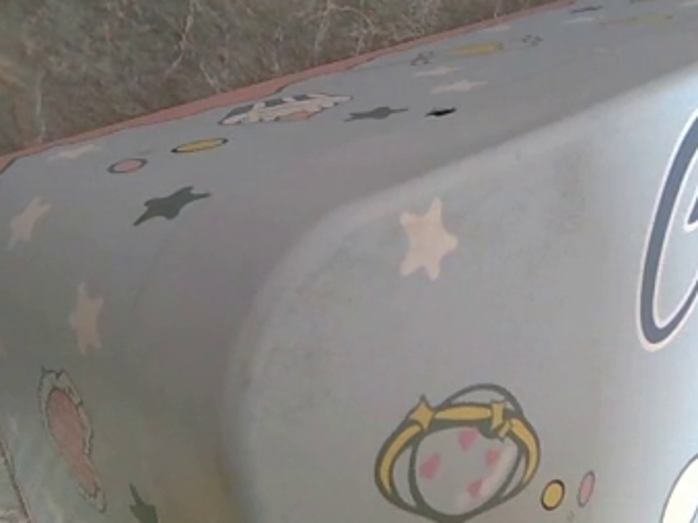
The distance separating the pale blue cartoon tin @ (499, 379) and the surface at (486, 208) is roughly 1.5 cm.
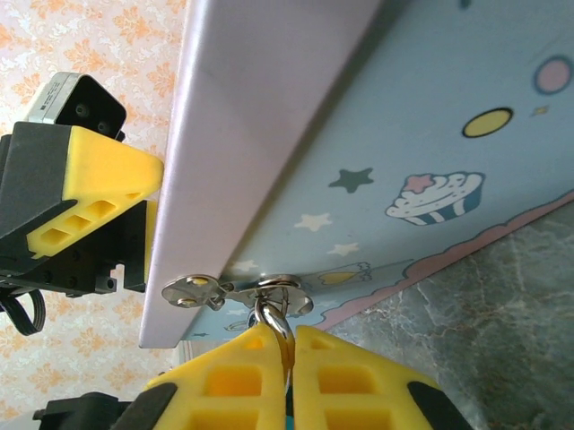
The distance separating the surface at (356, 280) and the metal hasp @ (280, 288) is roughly 2.2 cm.
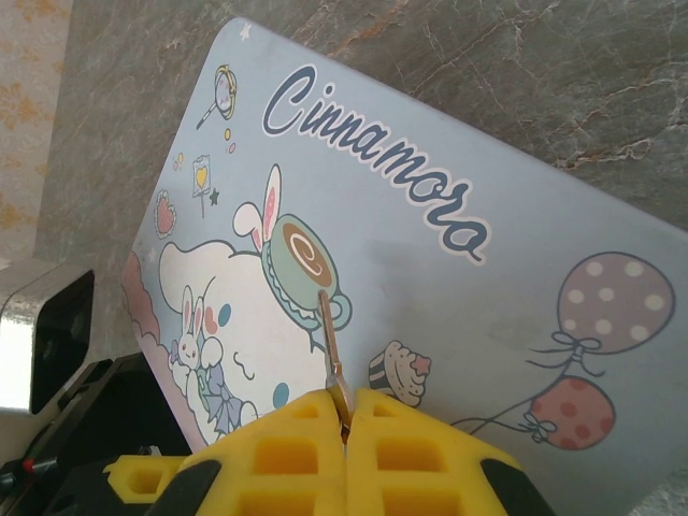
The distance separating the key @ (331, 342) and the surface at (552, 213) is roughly 5.1 cm.
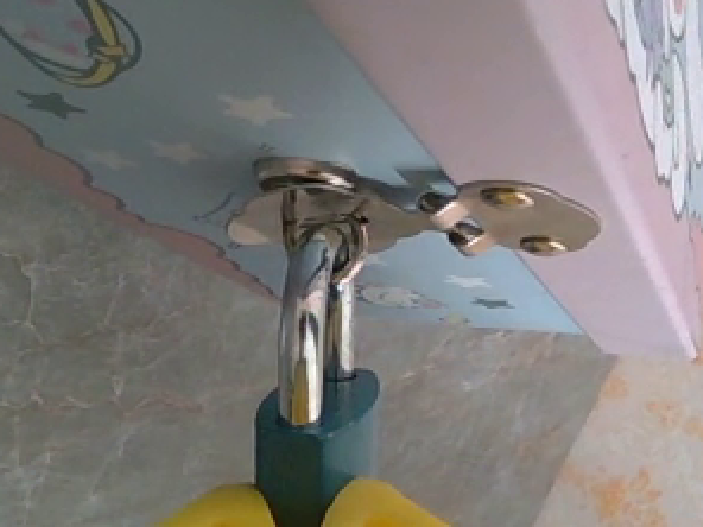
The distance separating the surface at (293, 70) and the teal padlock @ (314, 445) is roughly 3.5 cm.
